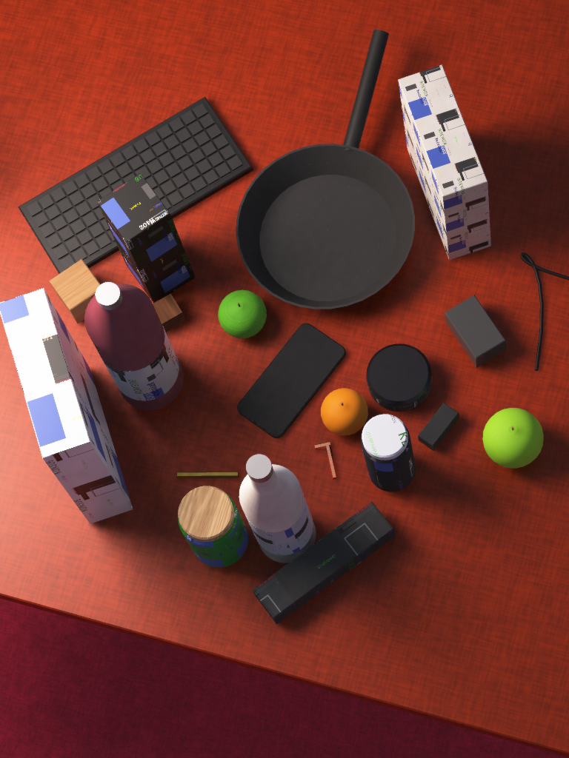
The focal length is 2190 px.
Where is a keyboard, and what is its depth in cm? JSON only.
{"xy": [167, 161], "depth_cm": 300.0}
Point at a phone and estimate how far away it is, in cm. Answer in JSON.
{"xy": [291, 380], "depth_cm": 288.4}
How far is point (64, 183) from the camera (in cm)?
301.0
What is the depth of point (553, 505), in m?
2.797
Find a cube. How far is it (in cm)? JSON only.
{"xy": [75, 289], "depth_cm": 291.3}
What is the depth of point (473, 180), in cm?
273.1
